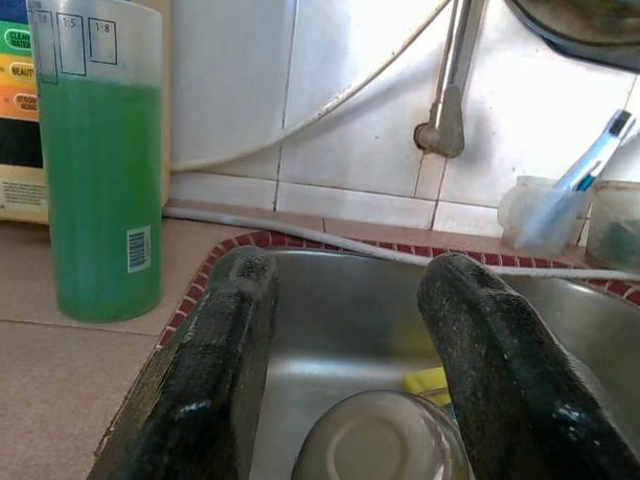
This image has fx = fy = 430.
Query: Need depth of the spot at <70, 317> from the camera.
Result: roughly 23.7 centimetres
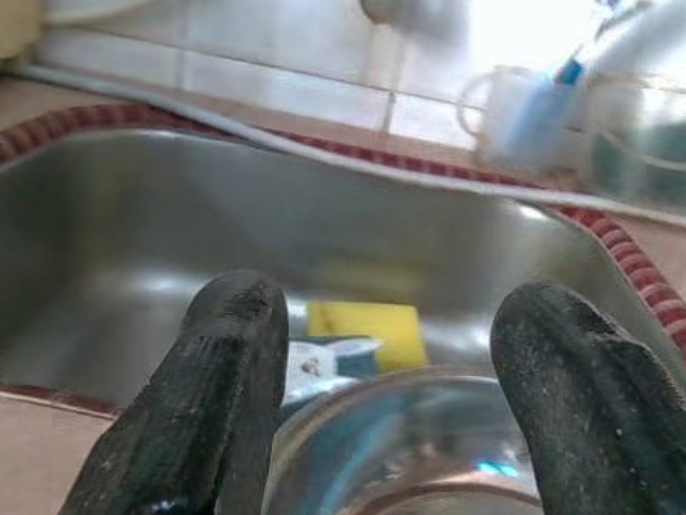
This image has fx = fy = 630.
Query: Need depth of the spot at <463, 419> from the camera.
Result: roughly 17.7 centimetres
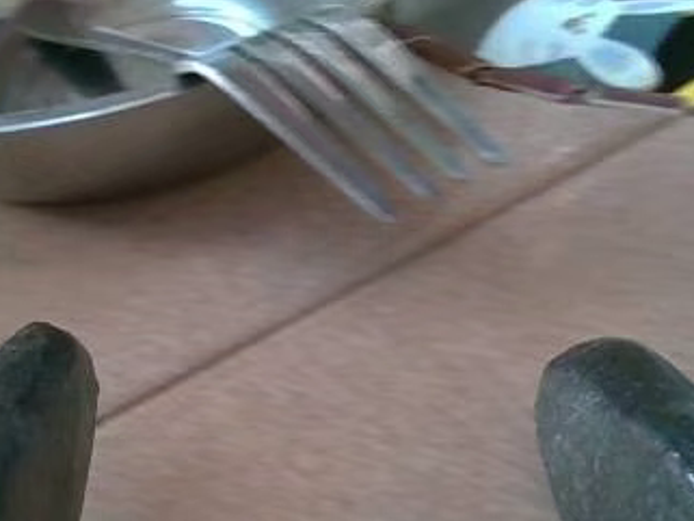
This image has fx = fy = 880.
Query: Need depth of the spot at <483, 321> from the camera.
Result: roughly 12.3 centimetres
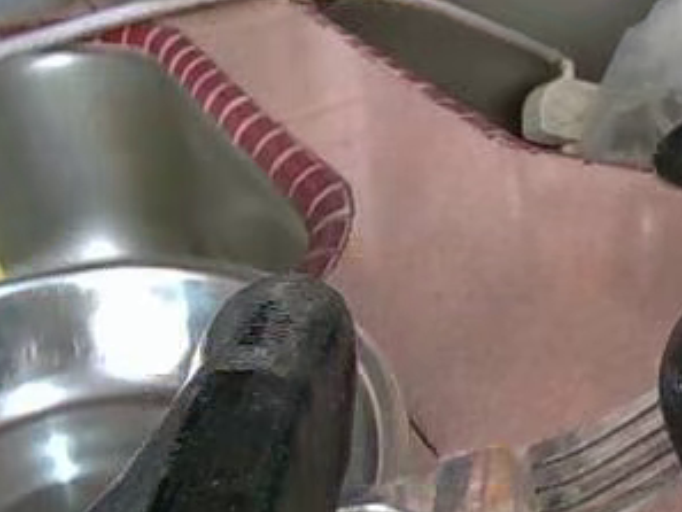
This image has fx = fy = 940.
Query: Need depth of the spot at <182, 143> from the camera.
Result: roughly 46.6 centimetres
